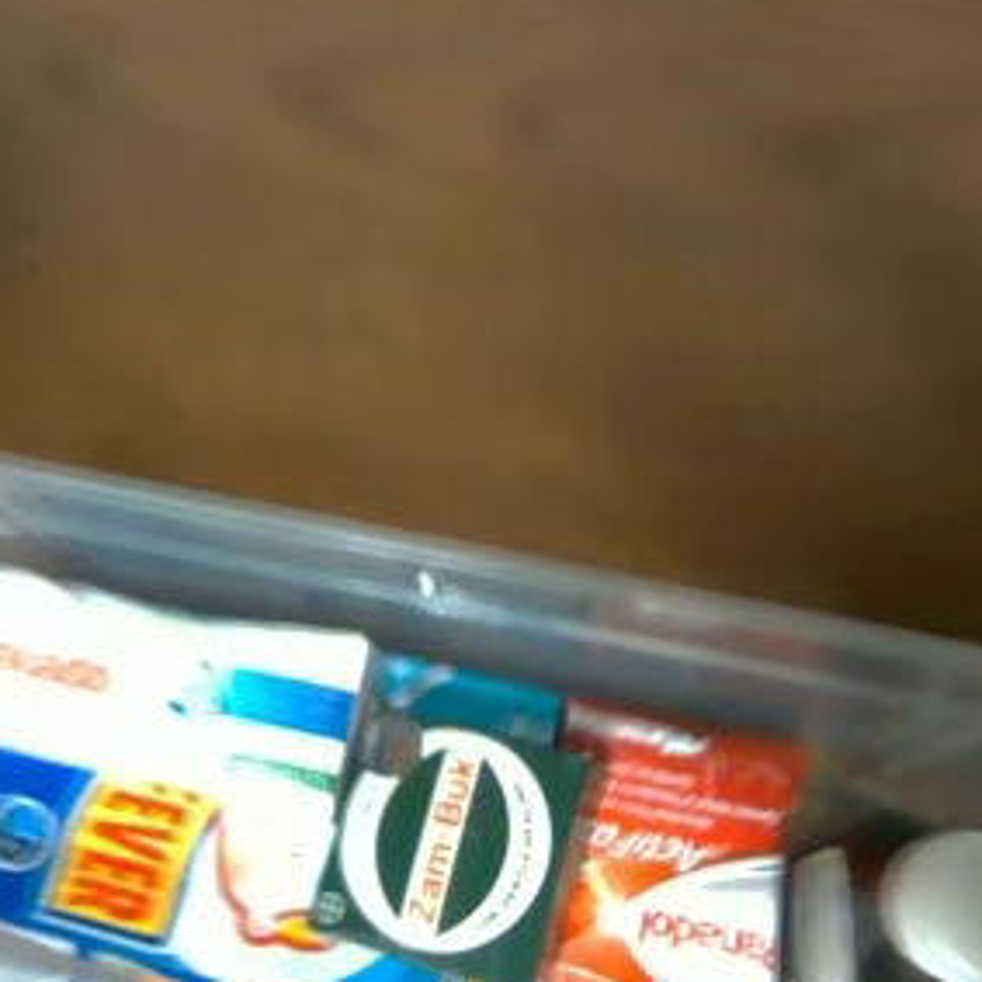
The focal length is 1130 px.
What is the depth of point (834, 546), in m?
0.373
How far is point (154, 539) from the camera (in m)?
0.302
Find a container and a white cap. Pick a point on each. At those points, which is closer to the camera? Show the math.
Container: at (980, 737), depth ≈ 29.1 cm
White cap: at (955, 879), depth ≈ 22.8 cm
Depths: 22.8 < 29.1
Closer: white cap
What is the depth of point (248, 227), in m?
0.440
